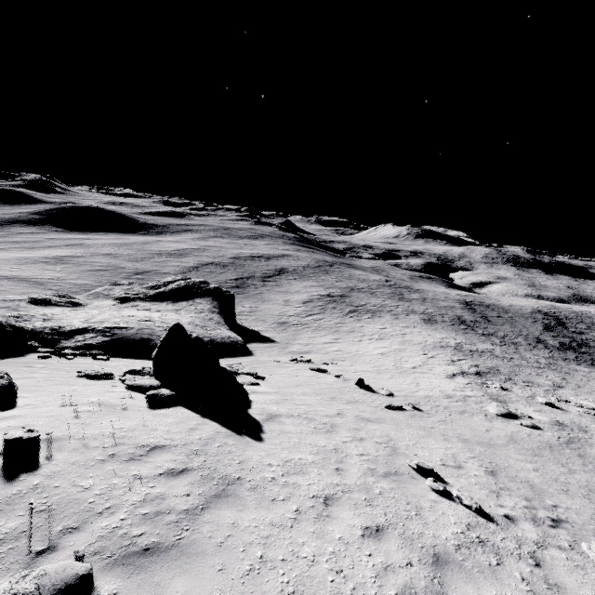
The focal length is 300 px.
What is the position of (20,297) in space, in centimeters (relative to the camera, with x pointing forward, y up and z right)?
(2991, -5, -2780)

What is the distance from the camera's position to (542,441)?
1303cm

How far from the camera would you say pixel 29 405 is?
8.66m

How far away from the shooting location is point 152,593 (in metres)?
3.79

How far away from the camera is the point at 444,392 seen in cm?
1891

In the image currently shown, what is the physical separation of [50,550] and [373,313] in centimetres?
4843

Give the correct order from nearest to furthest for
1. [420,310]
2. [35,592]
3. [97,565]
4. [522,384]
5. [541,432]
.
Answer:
[35,592]
[97,565]
[541,432]
[522,384]
[420,310]

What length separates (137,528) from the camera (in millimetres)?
4680

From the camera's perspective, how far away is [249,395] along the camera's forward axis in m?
12.9

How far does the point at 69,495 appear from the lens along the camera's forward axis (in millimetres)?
5105

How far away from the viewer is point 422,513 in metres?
6.59

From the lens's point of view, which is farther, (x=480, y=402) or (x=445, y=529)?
(x=480, y=402)

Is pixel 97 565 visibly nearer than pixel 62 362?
Yes

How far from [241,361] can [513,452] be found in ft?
56.4

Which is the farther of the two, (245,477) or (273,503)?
(245,477)

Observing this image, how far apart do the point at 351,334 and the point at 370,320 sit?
9385mm

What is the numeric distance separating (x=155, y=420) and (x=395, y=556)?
264 inches

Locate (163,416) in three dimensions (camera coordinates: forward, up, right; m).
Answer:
(8.82, -3.54, -3.98)

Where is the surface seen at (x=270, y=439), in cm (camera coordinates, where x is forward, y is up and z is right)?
(865, -412, -80)

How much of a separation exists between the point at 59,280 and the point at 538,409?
61.0 m

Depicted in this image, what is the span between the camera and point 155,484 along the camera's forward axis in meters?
5.75

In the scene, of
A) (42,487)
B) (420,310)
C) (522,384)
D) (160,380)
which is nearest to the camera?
(42,487)

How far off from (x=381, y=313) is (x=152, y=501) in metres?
47.9
